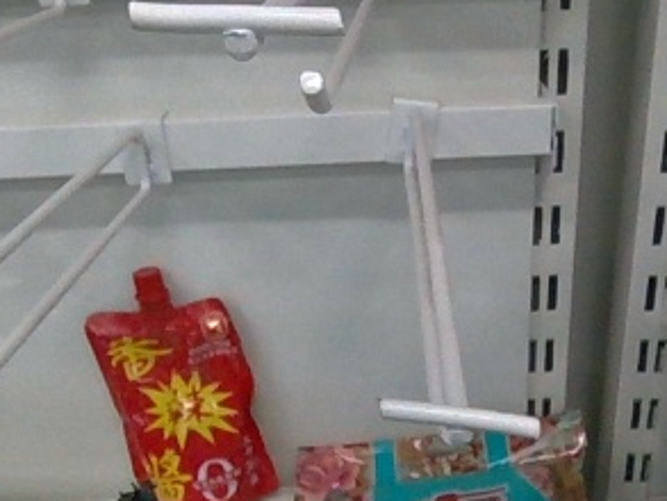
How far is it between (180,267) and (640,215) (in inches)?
11.39

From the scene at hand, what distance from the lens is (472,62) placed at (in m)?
0.523

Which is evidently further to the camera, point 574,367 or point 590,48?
point 574,367

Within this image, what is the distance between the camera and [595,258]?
61.1 centimetres

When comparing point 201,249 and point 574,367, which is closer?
point 201,249

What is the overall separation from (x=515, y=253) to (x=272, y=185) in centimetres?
15.9

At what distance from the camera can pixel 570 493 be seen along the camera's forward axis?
566mm

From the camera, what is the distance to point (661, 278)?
23.05 inches

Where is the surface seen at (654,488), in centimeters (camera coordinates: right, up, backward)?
(24.3, -18.2, -66.3)

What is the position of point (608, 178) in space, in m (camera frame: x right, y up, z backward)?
(0.179, 0.047, -0.587)

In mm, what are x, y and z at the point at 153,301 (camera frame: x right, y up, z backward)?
(-108, -33, -579)

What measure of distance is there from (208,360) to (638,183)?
295 millimetres

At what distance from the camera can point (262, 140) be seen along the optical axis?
0.515m

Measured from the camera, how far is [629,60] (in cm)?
55.3

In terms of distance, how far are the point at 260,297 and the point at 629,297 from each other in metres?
0.242

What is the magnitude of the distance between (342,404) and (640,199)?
0.788 ft

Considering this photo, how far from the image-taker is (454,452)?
62.0 cm

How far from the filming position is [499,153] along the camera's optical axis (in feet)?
1.703

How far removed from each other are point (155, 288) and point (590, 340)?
11.80 inches

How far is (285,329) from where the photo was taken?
599mm
